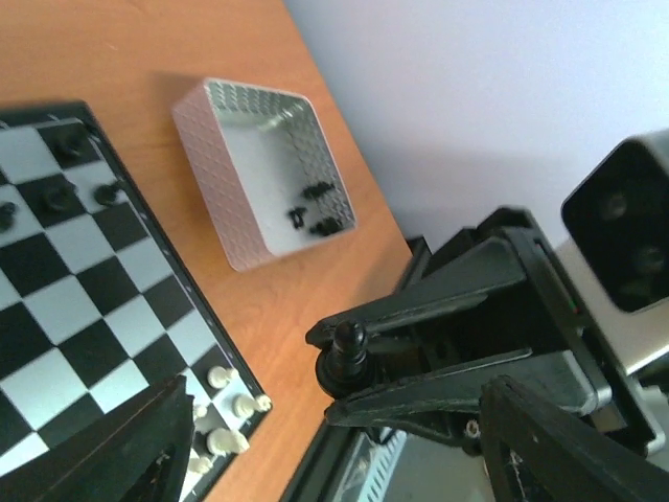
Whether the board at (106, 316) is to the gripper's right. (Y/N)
N.
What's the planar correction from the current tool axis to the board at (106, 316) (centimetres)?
left 14.9, then down 7.6
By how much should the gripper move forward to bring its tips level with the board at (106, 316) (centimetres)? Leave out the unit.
14.8
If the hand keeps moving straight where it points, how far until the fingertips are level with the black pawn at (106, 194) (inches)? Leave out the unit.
7.9
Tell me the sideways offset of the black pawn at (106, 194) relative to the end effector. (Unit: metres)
left 0.160
